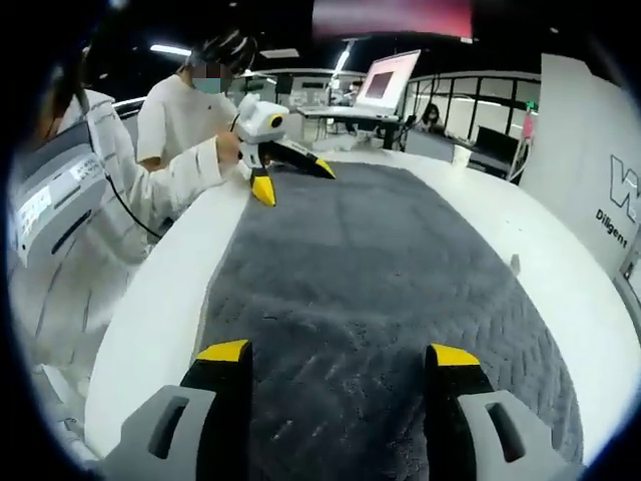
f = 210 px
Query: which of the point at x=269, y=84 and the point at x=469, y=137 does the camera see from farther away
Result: point at x=269, y=84
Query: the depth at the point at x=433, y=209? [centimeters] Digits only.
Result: 31.4
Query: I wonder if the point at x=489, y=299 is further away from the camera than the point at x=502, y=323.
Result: Yes
